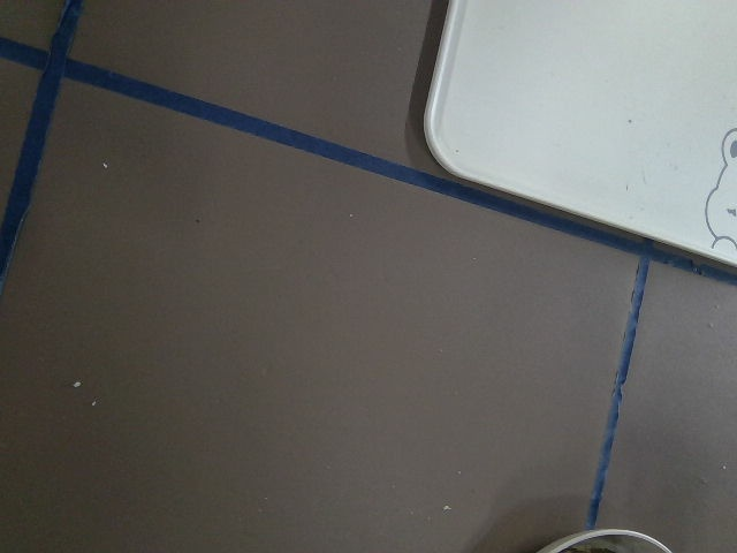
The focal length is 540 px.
Q1. How far into the scene is pixel (633, 510), counting from the camera?
A1. 0.405 m

Q2. Which is more close to camera, pixel (456, 256) or pixel (189, 474)?
A2. Pixel (189, 474)

Q3. Could you check which is nearer to the camera, pixel (114, 339) or pixel (515, 218)?
A3. Pixel (114, 339)

Q4. What is the depth value of pixel (641, 248)?
A4. 0.397 m

Q5. Report the depth value at pixel (14, 108).
A5. 0.264 m

Q6. how far is pixel (114, 339) from pixel (189, 474) in real life
A6. 0.085 m

Q7. how far is it pixel (633, 510) to pixel (14, 108)
A7. 0.478 m

